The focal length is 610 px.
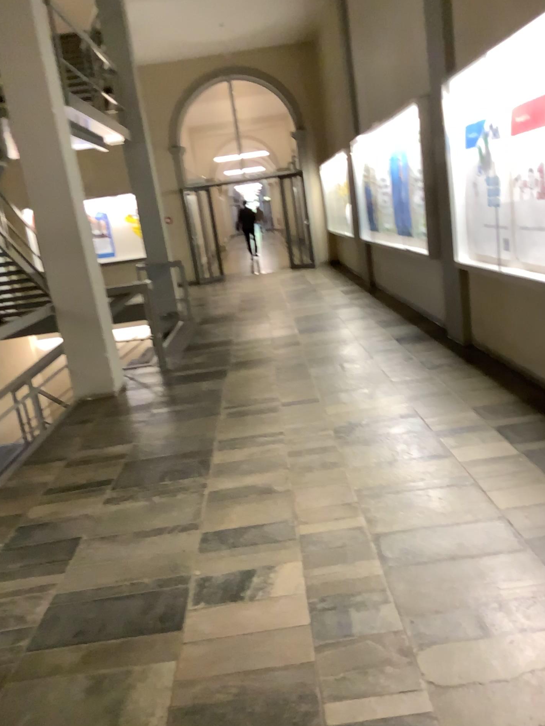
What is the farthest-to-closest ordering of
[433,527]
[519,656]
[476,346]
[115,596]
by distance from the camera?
[476,346]
[433,527]
[115,596]
[519,656]

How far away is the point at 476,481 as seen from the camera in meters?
2.93

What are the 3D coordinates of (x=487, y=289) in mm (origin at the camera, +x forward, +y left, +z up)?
(4648, -1645, 560)

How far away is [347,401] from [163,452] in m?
1.35

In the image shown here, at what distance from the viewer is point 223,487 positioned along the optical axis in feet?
10.8

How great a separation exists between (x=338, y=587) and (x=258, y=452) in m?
1.49

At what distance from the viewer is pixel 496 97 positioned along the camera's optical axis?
3982mm

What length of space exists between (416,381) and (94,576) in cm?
284

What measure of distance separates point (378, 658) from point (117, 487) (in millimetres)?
2001

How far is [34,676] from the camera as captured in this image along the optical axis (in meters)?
2.04

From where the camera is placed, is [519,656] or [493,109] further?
[493,109]

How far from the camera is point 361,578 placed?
7.58ft

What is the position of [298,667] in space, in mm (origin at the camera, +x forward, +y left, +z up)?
(1914, -82, -959)

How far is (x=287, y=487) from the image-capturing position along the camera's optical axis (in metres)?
3.18

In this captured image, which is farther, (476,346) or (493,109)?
(476,346)

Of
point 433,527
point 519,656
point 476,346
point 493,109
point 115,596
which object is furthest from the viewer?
point 476,346

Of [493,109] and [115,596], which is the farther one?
[493,109]

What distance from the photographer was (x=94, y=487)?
11.6 ft

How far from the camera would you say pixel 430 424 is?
373 cm

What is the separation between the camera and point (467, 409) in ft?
12.7

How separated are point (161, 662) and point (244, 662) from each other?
29 centimetres

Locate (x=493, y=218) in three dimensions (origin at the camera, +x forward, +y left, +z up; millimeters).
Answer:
(4280, -1556, 1021)

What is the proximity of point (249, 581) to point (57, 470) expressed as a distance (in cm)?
194
